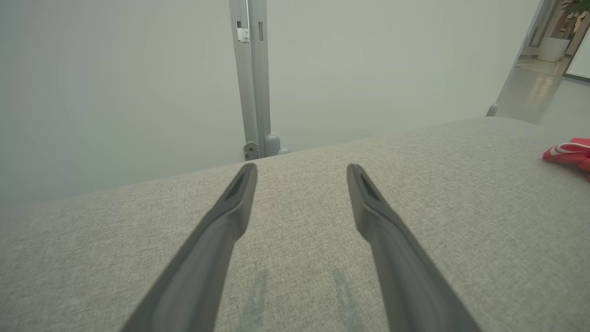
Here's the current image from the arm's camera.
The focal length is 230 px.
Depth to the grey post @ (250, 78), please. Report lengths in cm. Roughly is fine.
51 centimetres
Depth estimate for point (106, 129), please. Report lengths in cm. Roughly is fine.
44 centimetres
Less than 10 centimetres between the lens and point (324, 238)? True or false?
false
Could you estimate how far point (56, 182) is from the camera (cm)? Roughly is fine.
45 centimetres
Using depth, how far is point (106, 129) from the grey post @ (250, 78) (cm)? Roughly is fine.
31 centimetres
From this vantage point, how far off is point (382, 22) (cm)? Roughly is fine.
56 centimetres
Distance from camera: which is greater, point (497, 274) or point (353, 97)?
point (353, 97)
